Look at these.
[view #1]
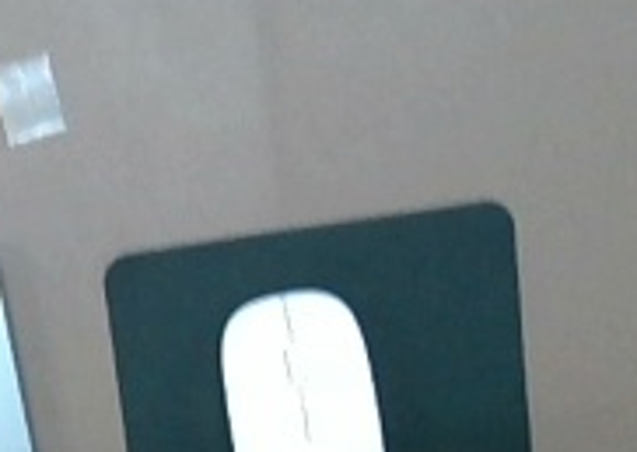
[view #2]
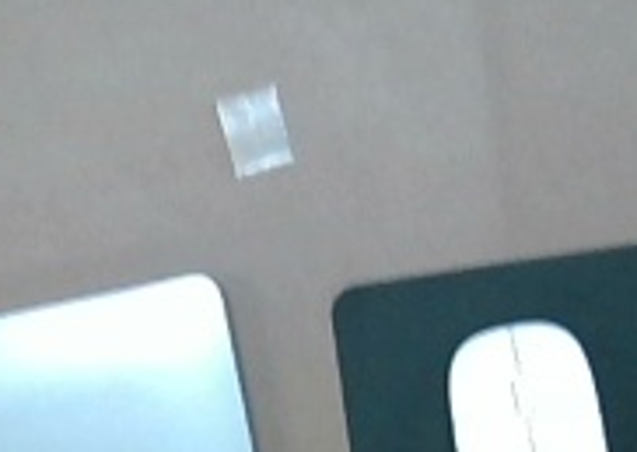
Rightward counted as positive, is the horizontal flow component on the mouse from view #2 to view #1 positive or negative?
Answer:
Negative
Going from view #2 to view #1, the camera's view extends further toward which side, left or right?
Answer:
Right
